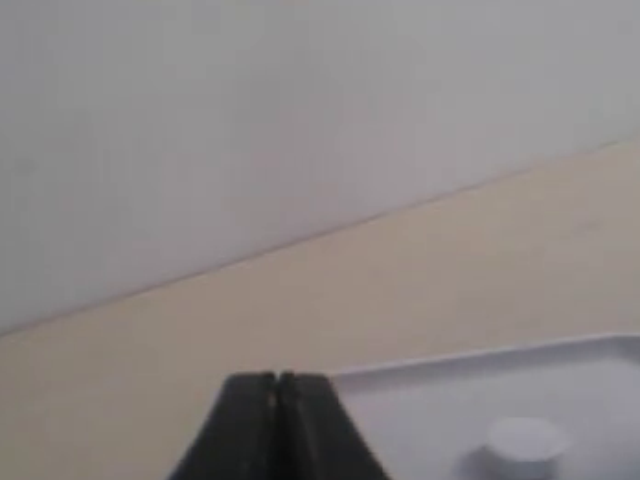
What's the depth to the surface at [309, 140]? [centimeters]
From the lens, the surface at [309, 140] is about 71.6 cm away.
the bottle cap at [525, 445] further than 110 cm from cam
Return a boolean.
False
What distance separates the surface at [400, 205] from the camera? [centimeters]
The surface at [400, 205] appears at a camera distance of 80.0 cm.
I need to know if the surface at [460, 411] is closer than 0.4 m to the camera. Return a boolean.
False
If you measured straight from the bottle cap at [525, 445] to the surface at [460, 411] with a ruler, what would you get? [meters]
The bottle cap at [525, 445] and the surface at [460, 411] sit about 0.051 m from each other.
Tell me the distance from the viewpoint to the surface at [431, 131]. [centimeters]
The surface at [431, 131] sits 77.0 cm from the camera.
